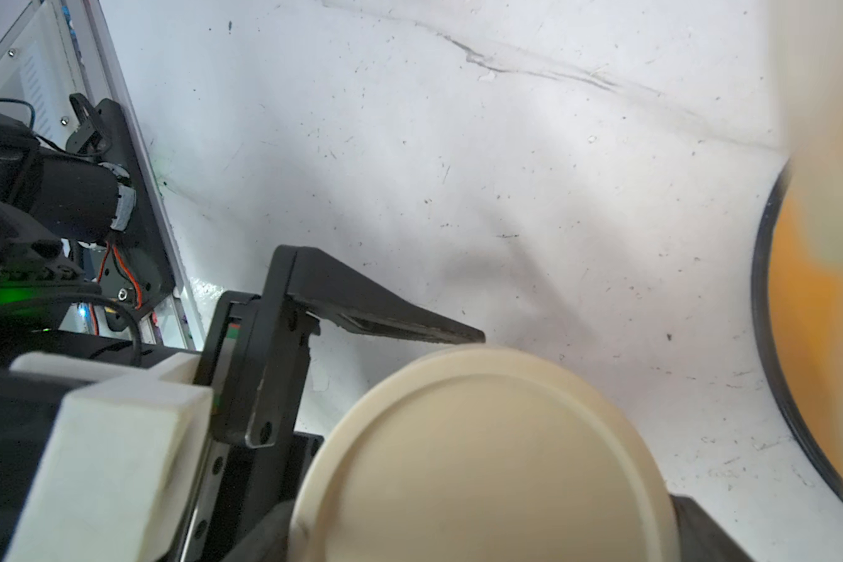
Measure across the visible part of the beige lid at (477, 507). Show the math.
Physical span ≈ 7.5 cm
Edge pixels: (295, 507), (671, 507)
Apparent span = 671 − 295 = 376 px
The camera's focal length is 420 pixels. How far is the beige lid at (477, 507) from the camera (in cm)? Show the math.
Depth = focal length × physical span ÷ apparent span = 420 × 7.5 ÷ 376 = 8.4 cm
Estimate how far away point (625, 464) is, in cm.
8.4
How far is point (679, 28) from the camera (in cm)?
22.0
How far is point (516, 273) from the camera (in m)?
0.236
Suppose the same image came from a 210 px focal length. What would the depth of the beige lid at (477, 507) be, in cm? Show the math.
Depth = focal length × physical span ÷ apparent span = 210 × 7.5 ÷ 376 = 4.2 cm
